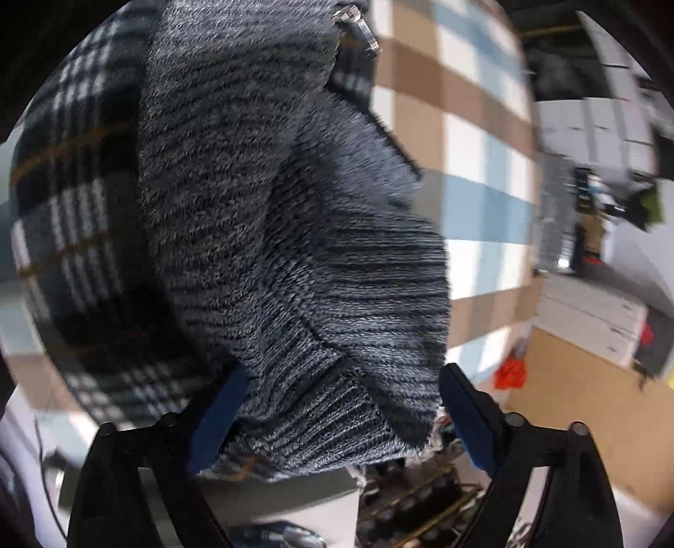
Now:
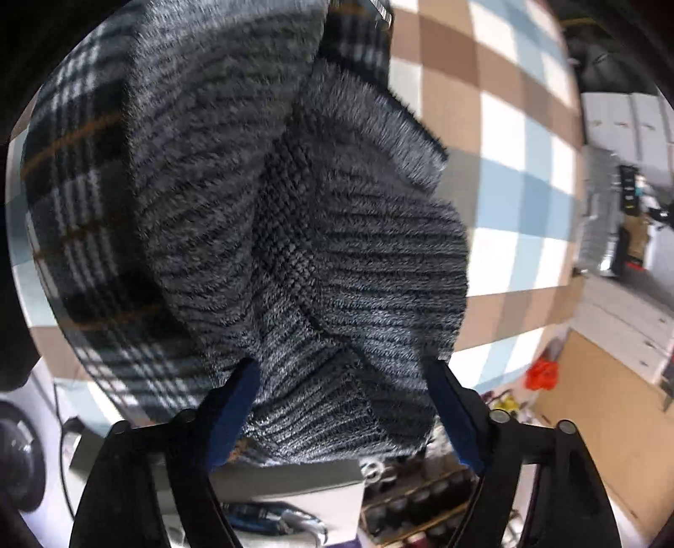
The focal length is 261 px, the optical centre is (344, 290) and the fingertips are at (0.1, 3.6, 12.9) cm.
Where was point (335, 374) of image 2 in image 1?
[339, 383]
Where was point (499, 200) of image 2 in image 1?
[463, 212]
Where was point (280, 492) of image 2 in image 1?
[281, 510]
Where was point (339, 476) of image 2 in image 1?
[336, 487]
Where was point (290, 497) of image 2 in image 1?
[290, 514]
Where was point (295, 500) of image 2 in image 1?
[295, 516]
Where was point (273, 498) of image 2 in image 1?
[273, 518]
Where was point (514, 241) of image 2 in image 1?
[477, 248]
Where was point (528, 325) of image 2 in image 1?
[495, 326]
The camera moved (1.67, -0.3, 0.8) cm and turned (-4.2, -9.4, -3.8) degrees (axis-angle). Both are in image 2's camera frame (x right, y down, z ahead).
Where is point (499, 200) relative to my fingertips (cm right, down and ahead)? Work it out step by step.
Same point in image 1: (463, 212)
Lens distortion: too large to triangulate
Estimated depth ≈ 16.5 cm
Right of the camera ≈ 11.8 cm
Down from the camera ≈ -6.9 cm
Offset = (right, down, depth) - fingertips = (11.8, -6.9, 16.5) - (0.1, 3.6, 12.9) = (11.7, -10.5, 3.6) cm
Between the fingers? no
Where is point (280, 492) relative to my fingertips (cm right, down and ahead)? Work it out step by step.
Same point in image 1: (281, 510)
Lens distortion: too large to triangulate
Estimated depth ≈ 19.3 cm
Right of the camera ≈ -6.3 cm
Down from the camera ≈ 19.8 cm
Offset = (right, down, depth) - fingertips = (-6.3, 19.8, 19.3) - (0.1, 3.6, 12.9) = (-6.4, 16.2, 6.4) cm
Between the fingers? no
